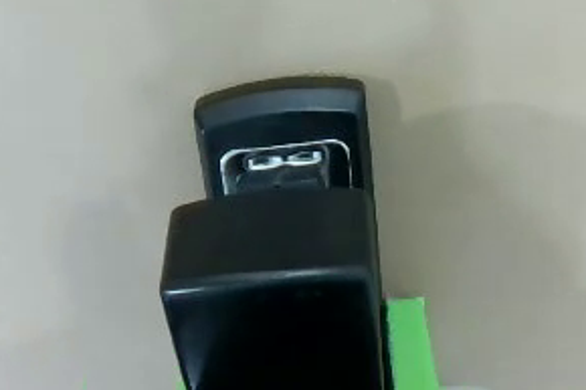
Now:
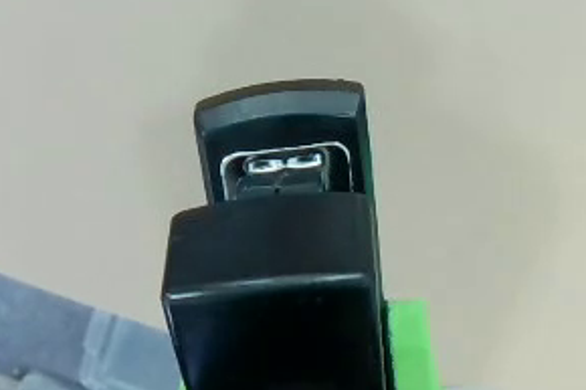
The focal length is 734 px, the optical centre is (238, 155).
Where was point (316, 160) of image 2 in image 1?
moved
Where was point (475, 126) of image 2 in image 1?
out of view
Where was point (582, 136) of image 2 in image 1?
out of view
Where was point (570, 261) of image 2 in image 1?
out of view
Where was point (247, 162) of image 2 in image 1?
moved
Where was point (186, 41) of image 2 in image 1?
out of view
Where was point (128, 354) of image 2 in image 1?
out of view
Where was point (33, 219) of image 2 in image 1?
out of view
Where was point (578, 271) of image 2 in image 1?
out of view
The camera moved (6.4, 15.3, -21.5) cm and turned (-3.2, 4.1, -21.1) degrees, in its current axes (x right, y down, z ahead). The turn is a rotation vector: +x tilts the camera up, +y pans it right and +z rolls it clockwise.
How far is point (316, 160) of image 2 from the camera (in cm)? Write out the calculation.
Same point in image 1: it moved, so can't triangulate
Depth ~ 13.2 cm
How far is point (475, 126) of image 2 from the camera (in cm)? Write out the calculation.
Same point in image 1: out of view, so can't triangulate
Depth ~ 38.2 cm
